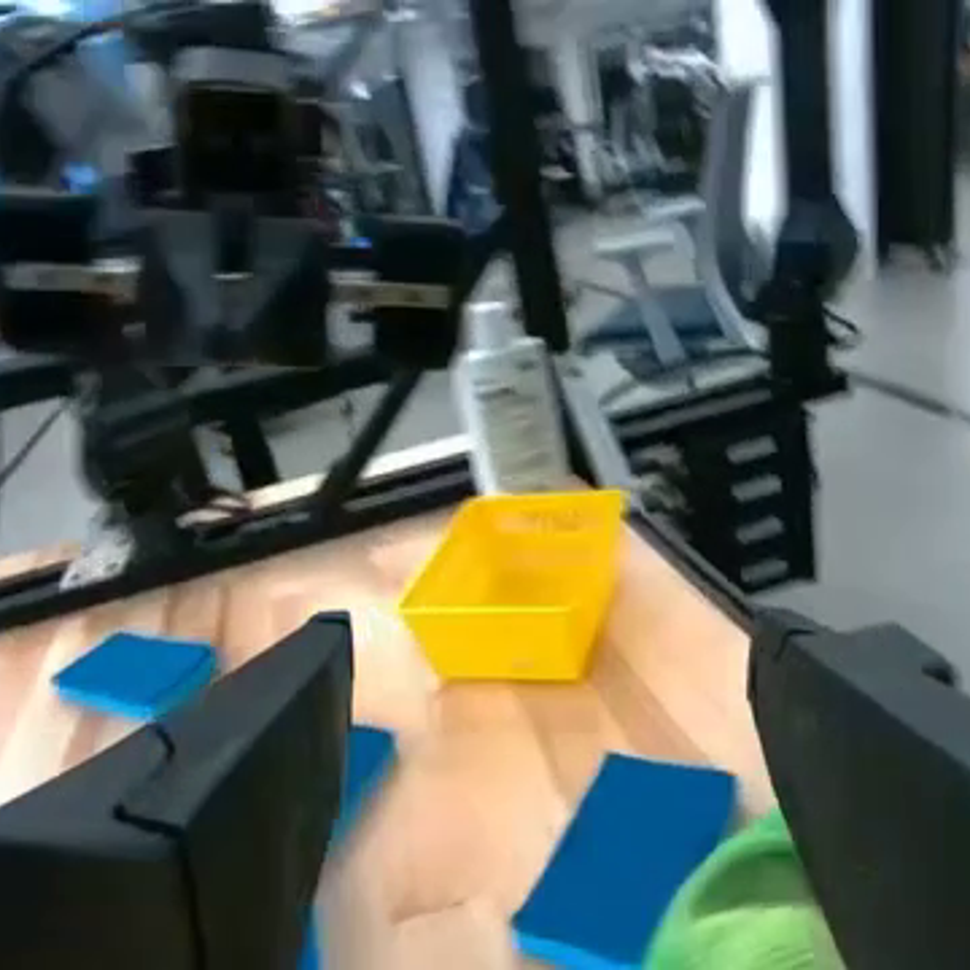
Q: The green cloth at (x=747, y=925) closer than 7 centimetres to the fingertips? (yes/no)
A: No
